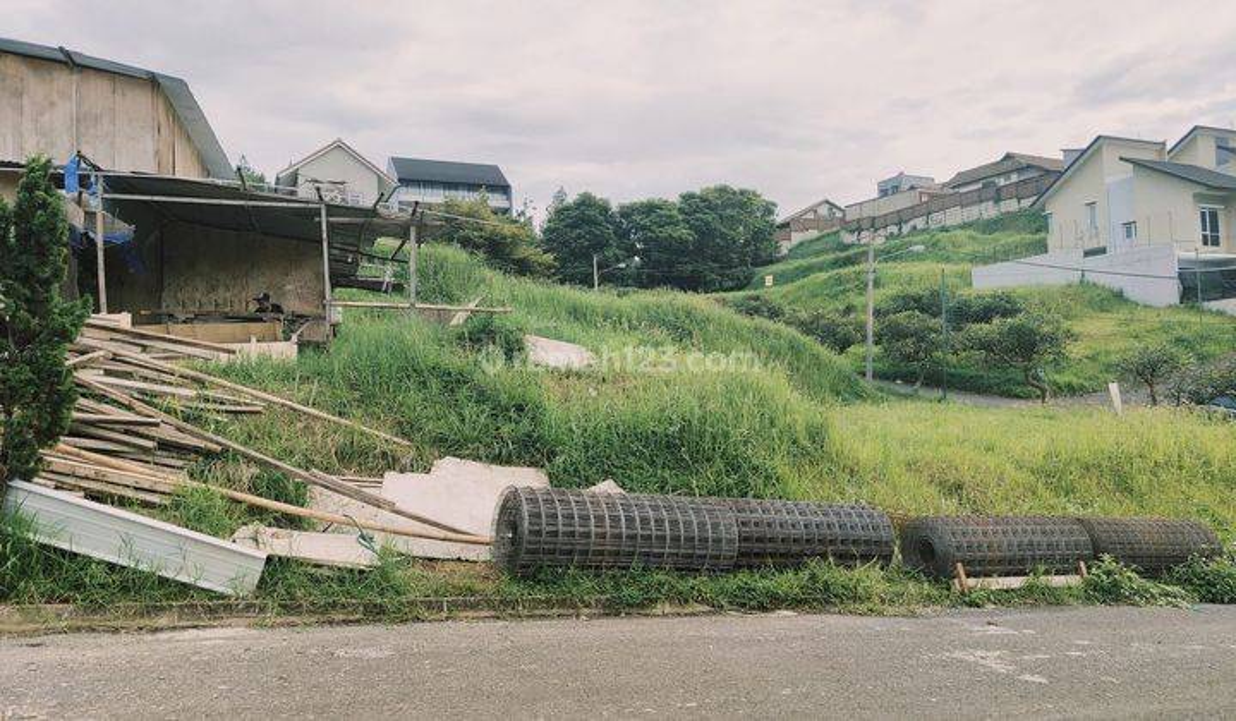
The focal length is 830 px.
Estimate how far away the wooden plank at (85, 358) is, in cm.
715.8
